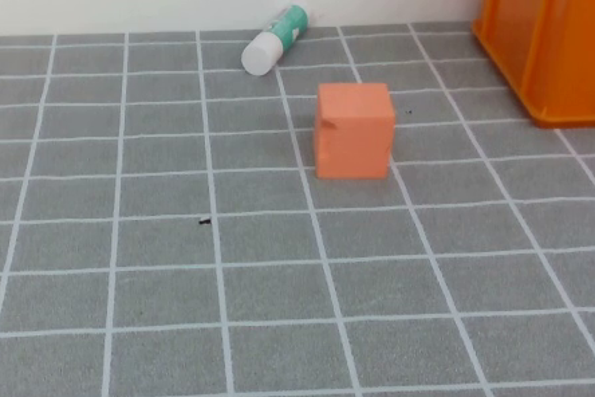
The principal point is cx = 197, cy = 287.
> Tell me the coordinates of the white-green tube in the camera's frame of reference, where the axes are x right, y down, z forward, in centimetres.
(4.9, -16.0, 53.2)
